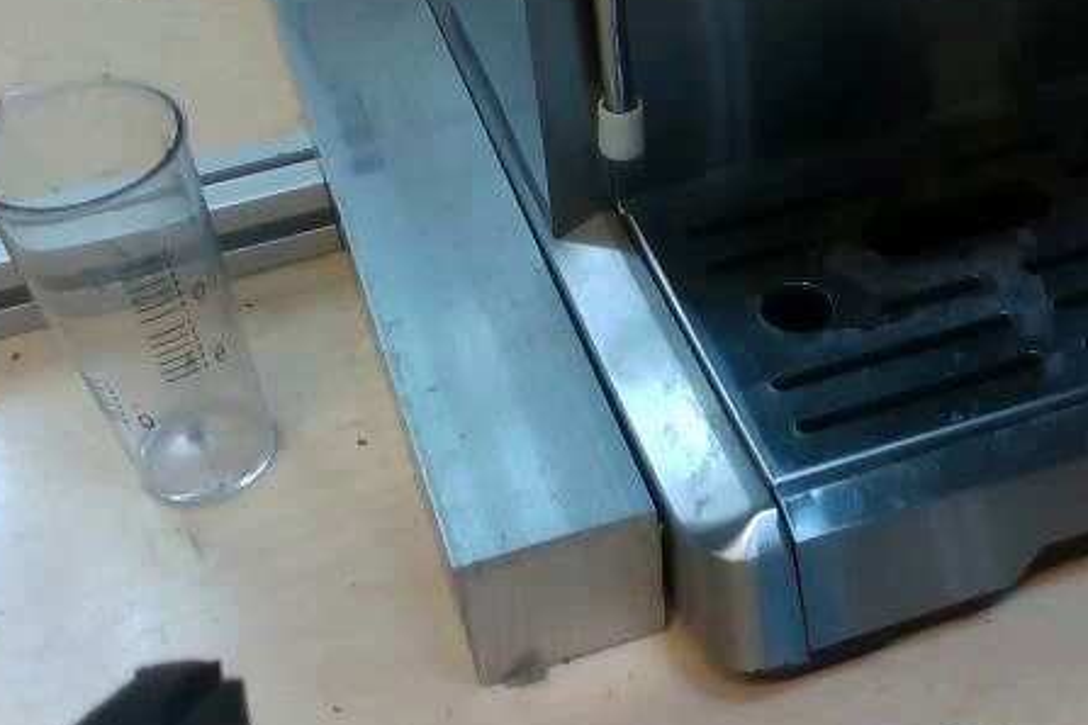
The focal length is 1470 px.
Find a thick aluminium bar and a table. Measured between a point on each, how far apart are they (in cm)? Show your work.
Thick aluminium bar: pixel (458, 392), depth: about 38.0 cm
Table: pixel (20, 611), depth: about 40.5 cm
Difference in the image plane: about 13.5 cm
Depth difference = 40.5 - 38.0 = 2.5 cm
Straight-line distance = sqrt(difference in the image plane^2 + depth difference^2) = sqrt(13.5^2 + 2.5^2) = 13.7 cm
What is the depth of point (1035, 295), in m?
0.386
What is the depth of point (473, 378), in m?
0.383
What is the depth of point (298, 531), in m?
0.418
